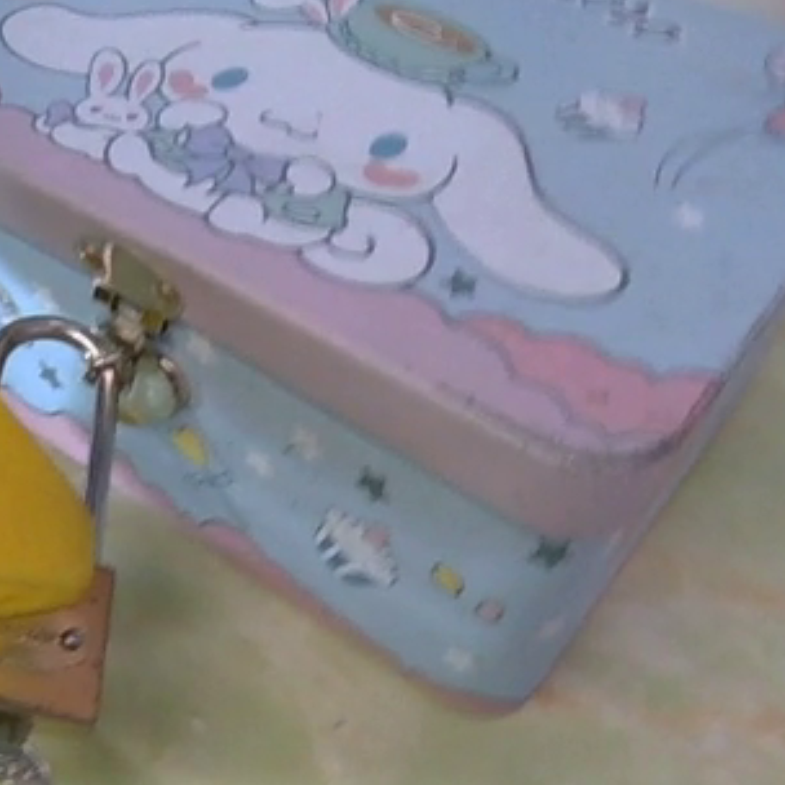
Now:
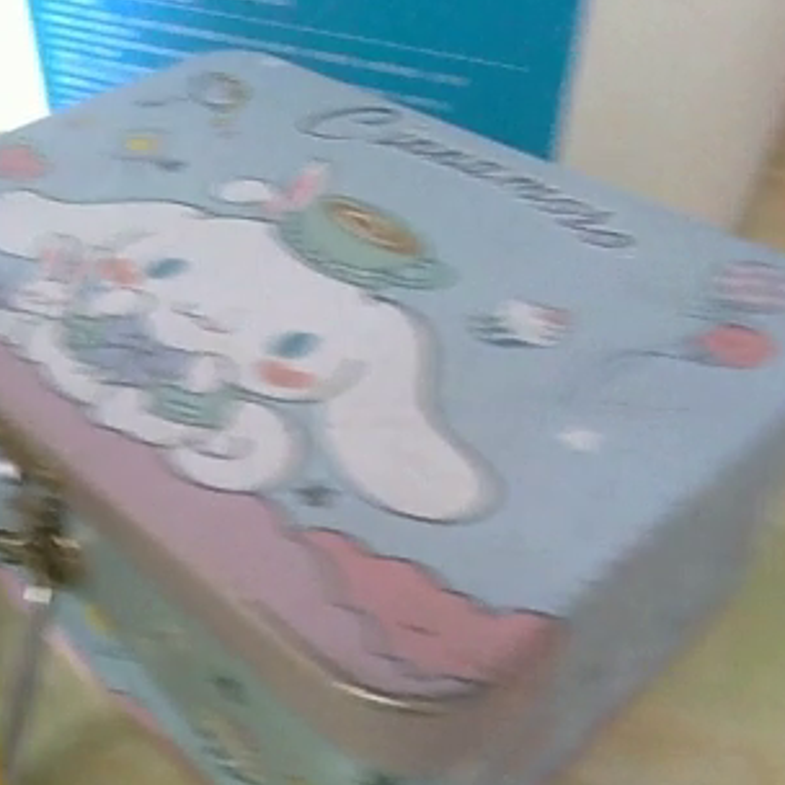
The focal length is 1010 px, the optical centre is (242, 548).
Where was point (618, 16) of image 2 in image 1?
out of view
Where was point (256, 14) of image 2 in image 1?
out of view
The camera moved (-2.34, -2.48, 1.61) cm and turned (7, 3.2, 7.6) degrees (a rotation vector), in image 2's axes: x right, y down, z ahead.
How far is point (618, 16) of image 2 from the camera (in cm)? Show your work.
In image 1: out of view, so can't triangulate
Estimated depth ~ 24.4 cm
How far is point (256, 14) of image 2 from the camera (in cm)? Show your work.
In image 1: out of view, so can't triangulate
Estimated depth ~ 29.1 cm
